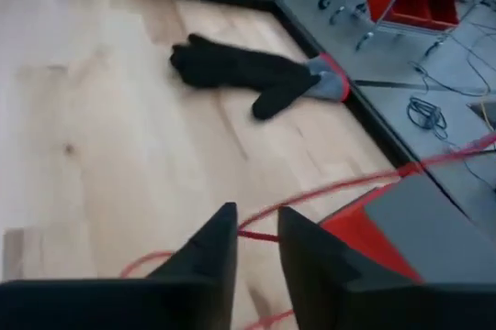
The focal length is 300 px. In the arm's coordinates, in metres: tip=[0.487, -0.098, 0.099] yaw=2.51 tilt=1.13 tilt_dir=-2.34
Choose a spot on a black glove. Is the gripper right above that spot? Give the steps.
Black glove: pixel (248, 68)
Spot straight below the gripper: (202, 305)
Offset right in the picture ≈ 0.029 m
Offset up in the picture ≈ 0.250 m
Picture right, in the arm's axes = (cos(yaw), sin(yaw)) = (cos(2.51), sin(2.51)) = (-0.807, 0.590)
Picture up, in the arm's axes = (-sin(yaw), cos(yaw)) = (-0.590, -0.807)
Move = offset right × picture right + offset up × picture up = 0.029 × (-0.807, 0.590) + 0.250 × (-0.590, -0.807) = (-0.171, -0.185) m
Target = tip + move = (0.487, -0.098) + (-0.171, -0.185) = (0.316, -0.283) m
Distance to move = √((-0.171)² + (-0.185)²) = 0.252 m
Lined up (within 0.02 m)? 0.252 ≥ 0.02, so no
